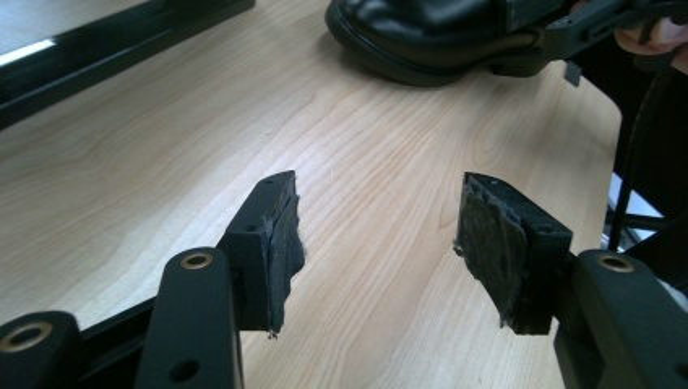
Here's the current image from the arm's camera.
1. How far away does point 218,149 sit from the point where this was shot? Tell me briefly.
Estimated at 20.8cm.
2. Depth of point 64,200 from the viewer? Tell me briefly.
16.6cm, roughly.
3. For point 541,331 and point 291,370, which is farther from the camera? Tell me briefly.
My answer is point 291,370.
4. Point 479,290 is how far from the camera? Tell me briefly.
Roughly 22.9cm from the viewpoint.
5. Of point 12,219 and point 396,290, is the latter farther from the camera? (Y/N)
Y
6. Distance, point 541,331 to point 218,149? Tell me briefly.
Estimated: 18.4cm.
